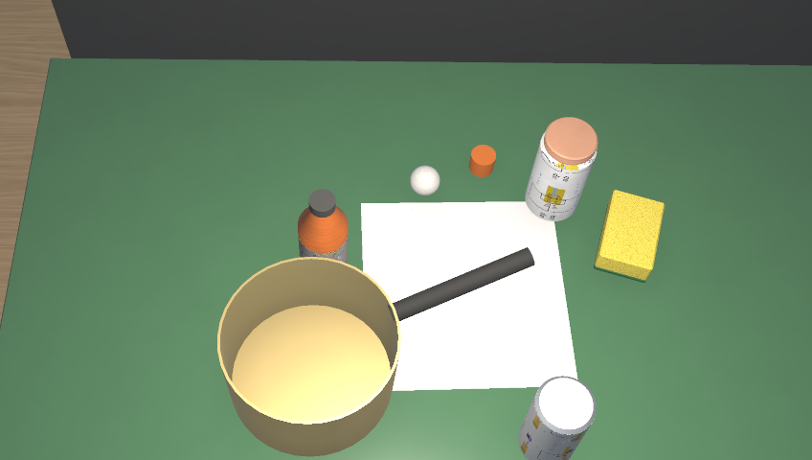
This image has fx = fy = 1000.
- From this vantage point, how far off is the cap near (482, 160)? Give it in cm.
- 133 centimeters
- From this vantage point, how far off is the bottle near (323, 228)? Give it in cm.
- 113 centimeters
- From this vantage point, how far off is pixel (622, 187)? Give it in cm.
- 136 centimeters
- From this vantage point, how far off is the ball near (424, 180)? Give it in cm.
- 130 centimeters
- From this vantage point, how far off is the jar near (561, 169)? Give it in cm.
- 121 centimeters
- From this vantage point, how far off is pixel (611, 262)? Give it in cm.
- 126 centimeters
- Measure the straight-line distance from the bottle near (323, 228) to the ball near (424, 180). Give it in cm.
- 21 centimeters
